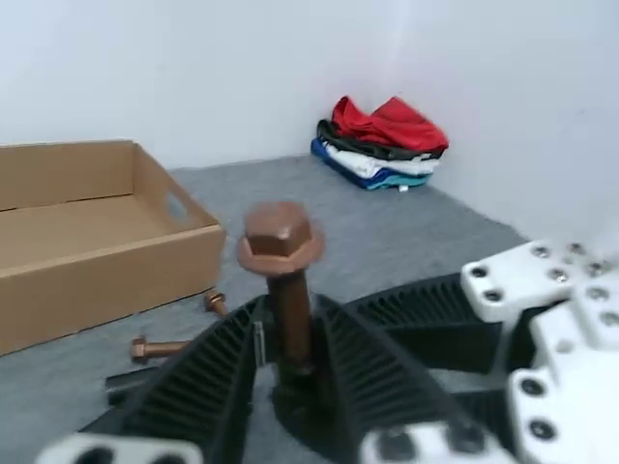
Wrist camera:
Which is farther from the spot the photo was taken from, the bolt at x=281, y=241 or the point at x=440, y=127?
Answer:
the point at x=440, y=127
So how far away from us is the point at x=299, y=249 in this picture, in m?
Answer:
0.103 metres
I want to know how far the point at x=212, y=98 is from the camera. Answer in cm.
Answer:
56.6 centimetres
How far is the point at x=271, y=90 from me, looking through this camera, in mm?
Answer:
626 millimetres
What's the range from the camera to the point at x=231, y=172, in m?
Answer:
0.612 metres
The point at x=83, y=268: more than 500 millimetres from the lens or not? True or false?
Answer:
false
